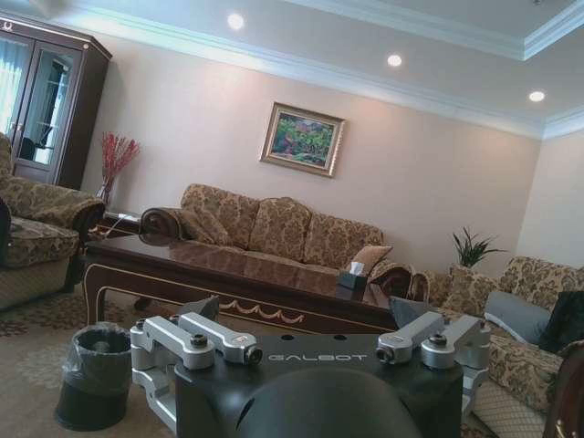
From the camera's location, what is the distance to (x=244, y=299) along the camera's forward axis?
172.3cm

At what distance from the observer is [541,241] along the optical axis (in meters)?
3.623

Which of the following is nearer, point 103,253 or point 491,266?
point 103,253

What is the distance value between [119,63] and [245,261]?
292.6 cm

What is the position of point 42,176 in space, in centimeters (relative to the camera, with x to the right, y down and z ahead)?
(-231.0, -42.5, 332.8)

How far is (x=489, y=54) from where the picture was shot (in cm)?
293.7

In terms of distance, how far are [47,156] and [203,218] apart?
5.784 feet

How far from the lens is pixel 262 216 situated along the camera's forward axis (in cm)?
357.8

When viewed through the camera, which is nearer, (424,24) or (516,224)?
(424,24)

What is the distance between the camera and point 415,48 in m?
3.105

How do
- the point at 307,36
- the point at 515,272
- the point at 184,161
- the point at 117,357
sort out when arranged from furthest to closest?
the point at 184,161, the point at 307,36, the point at 515,272, the point at 117,357

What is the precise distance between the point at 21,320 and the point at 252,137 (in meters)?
2.655

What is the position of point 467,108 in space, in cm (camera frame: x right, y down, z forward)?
(198.2, -125.2, 390.5)

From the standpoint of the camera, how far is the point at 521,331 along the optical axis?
2047 mm

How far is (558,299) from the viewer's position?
1836 millimetres

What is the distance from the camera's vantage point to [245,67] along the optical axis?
3.815 meters

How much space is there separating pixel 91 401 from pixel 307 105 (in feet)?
11.059

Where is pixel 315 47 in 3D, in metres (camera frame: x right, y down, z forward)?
(0.272, -1.725, 3.524)

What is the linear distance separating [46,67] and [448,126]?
4.135m

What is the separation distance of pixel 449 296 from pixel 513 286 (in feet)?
1.629

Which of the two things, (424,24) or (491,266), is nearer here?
(424,24)

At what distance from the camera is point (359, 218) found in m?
3.899

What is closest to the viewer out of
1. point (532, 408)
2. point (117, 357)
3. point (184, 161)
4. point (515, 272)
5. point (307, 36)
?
point (117, 357)
